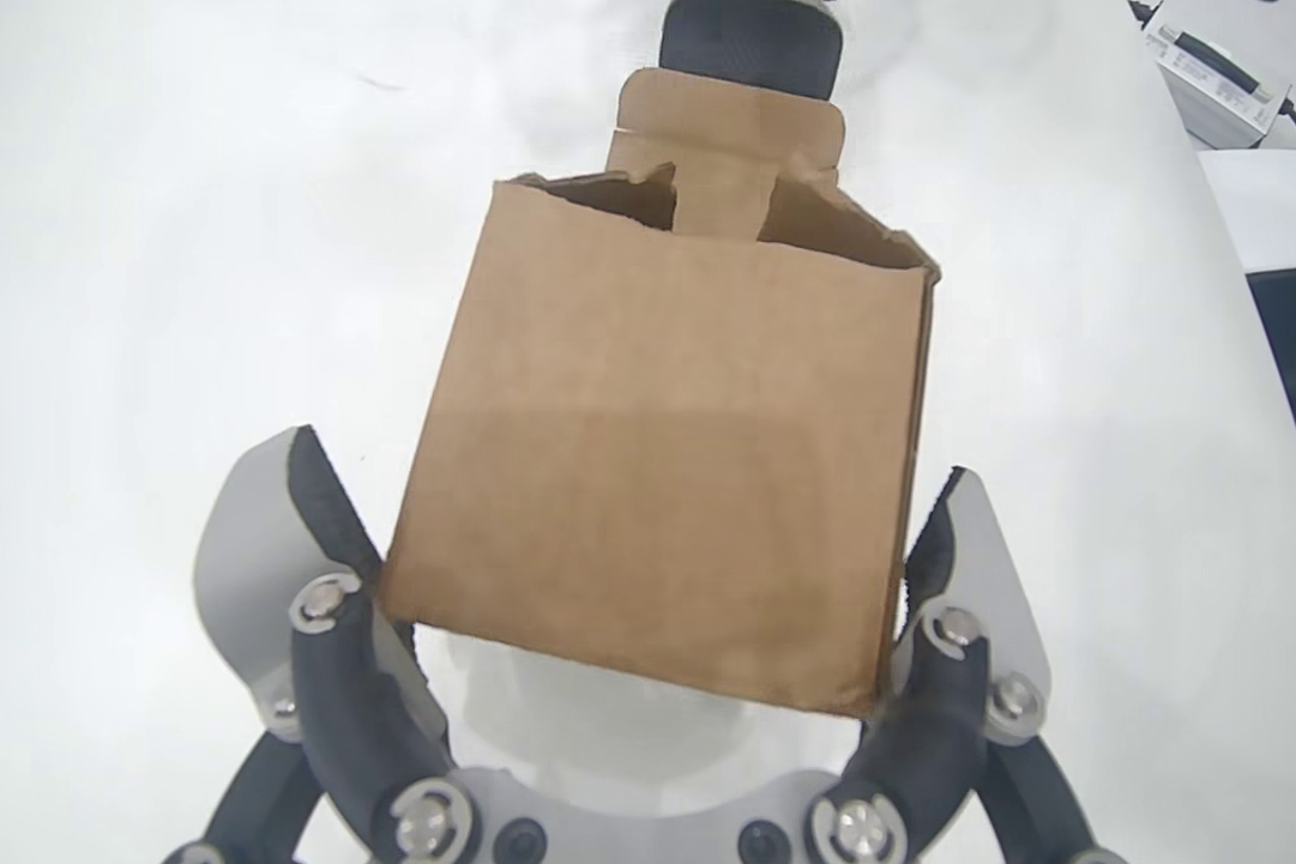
How wide does the cardboard at column 664, row 461 measure? Roughly is fine. Reply in plain English.
Around 8 cm, I'd say.

What's the depth to the cardboard at column 664, row 461? Roughly is fine. Reply in plain English.
About 10 cm from the camera.

